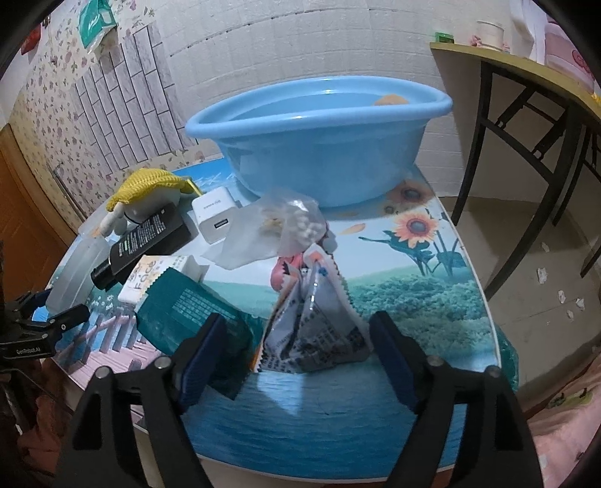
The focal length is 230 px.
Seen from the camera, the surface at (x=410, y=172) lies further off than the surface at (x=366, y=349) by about 113mm.
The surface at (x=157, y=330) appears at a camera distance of 114mm.
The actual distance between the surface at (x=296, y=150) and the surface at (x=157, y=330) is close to 139mm.
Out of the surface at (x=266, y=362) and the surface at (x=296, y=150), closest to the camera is the surface at (x=266, y=362).
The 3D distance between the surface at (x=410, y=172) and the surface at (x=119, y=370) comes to 329mm.
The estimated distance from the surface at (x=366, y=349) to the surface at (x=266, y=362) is 52mm.
